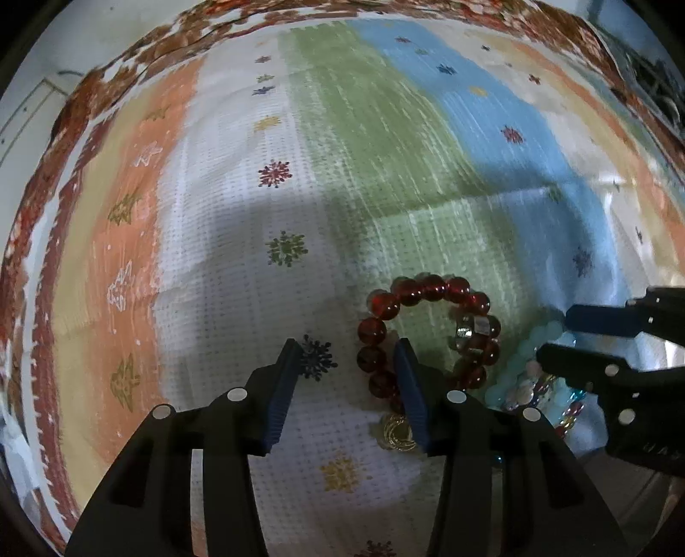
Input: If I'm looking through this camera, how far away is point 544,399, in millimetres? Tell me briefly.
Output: Along the camera's viewing axis, point 544,399 is 105 mm out.
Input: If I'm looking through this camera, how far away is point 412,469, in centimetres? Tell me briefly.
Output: The camera sees point 412,469 at a depth of 10.0 cm.
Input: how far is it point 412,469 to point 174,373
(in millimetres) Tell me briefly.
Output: The distance separating point 412,469 and point 174,373 is roughly 133 mm.
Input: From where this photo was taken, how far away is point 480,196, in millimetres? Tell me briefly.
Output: The distance from the camera to point 480,196 is 143 mm.
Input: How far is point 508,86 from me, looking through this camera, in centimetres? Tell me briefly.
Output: Along the camera's viewing axis, point 508,86 is 19.0 cm out.
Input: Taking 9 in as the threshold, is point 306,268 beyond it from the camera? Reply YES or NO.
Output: NO
